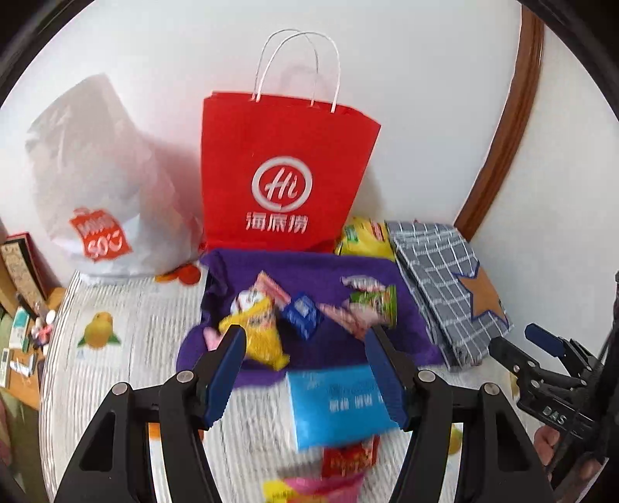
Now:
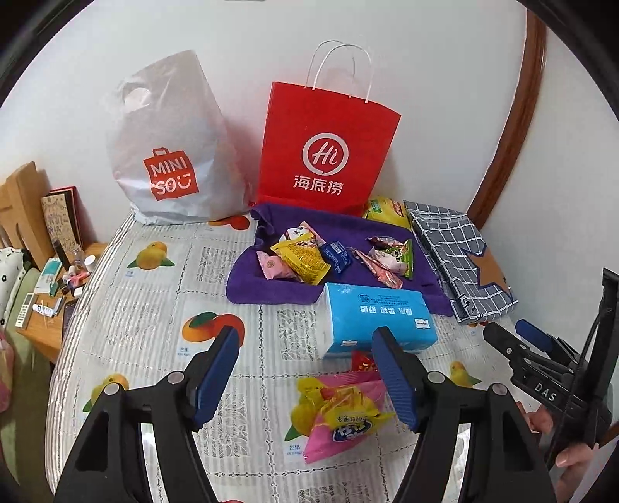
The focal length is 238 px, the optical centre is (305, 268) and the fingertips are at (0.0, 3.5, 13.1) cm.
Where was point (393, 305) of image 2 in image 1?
[371, 392]
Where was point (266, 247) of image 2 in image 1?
[214, 323]
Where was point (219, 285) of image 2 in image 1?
[170, 369]
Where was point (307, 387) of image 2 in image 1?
[274, 492]
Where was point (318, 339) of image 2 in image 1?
[285, 431]
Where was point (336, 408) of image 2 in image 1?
out of view
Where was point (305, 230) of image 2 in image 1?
[260, 294]
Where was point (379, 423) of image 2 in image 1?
out of view
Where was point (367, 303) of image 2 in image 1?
[337, 397]
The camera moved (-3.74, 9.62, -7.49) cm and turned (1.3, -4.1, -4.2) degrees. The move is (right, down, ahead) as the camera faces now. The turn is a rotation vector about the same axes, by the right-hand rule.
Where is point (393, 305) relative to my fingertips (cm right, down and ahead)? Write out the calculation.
Same point in image 1: (371, 392)
Lens distortion: too large to triangulate
Depth by eye ≈ 29.4 cm
Right of the camera ≈ 11.5 cm
Down from the camera ≈ 4.8 cm
From the fingertips = (right, down, depth) − fingertips = (11.5, 4.8, 29.4) − (0.0, 3.5, 13.1) = (11.5, 1.3, 16.3) cm
Would the fingertips close on that exact spot? no
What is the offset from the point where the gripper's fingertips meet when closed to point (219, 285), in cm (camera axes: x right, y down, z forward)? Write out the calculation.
Same point in image 1: (170, 369)
Lens distortion: too large to triangulate
Depth by eye ≈ 33.3 cm
Right of the camera ≈ -12.7 cm
Down from the camera ≈ 2.5 cm
From the fingertips = (right, down, depth) − fingertips = (-12.7, 2.5, 33.3) − (0.0, 3.5, 13.1) = (-12.7, -1.0, 20.2) cm
Would the fingertips close on that exact spot? no
